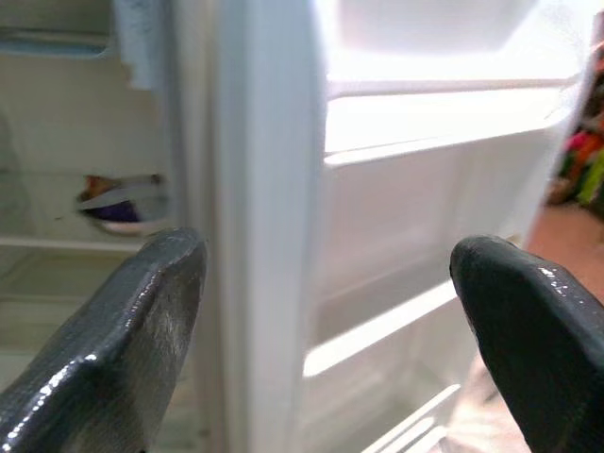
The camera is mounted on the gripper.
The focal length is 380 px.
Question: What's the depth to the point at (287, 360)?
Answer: 287 mm.

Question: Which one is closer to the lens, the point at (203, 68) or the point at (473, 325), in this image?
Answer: The point at (473, 325).

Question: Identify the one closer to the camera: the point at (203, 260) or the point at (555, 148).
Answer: The point at (203, 260).

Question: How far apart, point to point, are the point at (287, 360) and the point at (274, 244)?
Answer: 98 mm.

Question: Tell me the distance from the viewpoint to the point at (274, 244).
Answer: 250 mm.

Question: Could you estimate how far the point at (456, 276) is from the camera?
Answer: 100 mm.

